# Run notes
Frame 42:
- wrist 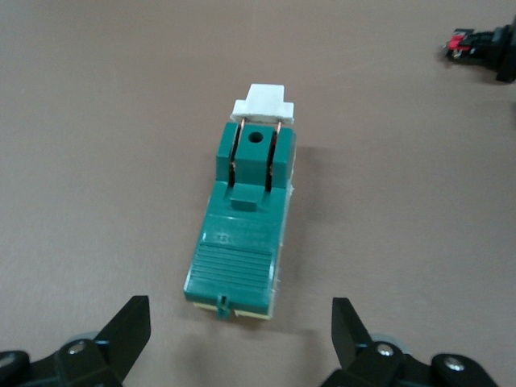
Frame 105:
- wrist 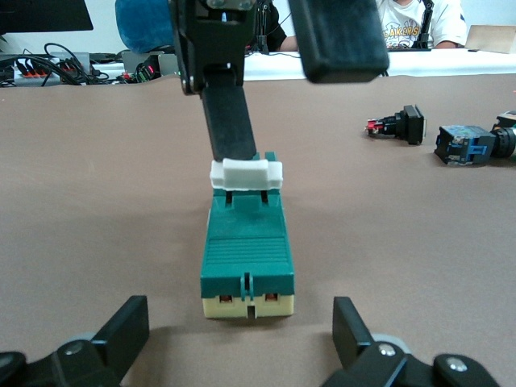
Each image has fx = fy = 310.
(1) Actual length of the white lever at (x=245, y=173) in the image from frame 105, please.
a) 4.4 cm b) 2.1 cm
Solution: a
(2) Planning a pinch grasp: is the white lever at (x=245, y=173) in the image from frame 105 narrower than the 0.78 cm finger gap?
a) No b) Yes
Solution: a
